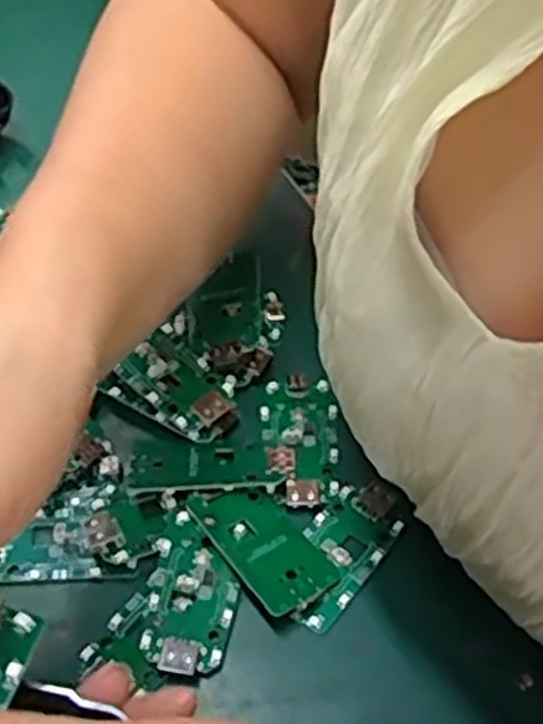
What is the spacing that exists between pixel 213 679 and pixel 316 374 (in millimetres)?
138

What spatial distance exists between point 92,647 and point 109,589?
0.076ft

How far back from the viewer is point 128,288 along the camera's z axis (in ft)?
0.84

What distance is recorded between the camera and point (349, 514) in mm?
326

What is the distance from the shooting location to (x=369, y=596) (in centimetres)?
30.5

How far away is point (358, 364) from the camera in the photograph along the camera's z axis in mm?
224

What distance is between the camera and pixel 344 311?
22.0 centimetres

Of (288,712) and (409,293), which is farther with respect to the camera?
(288,712)

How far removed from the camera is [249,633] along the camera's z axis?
0.30 meters

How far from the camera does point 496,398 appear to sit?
193 mm

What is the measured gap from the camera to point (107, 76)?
308mm

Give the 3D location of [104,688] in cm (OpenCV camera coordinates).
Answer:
(-4.3, 8.4, 21.3)

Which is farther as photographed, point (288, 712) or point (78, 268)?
point (288, 712)

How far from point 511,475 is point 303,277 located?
217mm

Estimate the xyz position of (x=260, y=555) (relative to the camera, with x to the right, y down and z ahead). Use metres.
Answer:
(-0.004, 0.070, 0.307)

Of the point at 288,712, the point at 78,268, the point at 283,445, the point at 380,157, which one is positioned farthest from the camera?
the point at 283,445

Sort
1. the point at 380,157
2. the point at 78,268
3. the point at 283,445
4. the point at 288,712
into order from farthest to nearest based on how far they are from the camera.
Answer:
the point at 283,445
the point at 288,712
the point at 78,268
the point at 380,157

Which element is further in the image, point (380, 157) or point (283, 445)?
point (283, 445)

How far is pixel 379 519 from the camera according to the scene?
1.060 feet

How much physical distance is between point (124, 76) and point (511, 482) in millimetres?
185

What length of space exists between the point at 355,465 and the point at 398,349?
135mm

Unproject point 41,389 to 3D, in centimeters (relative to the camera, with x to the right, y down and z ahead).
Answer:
(-5.4, 0.8, 20.8)

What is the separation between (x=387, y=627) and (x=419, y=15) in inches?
7.49
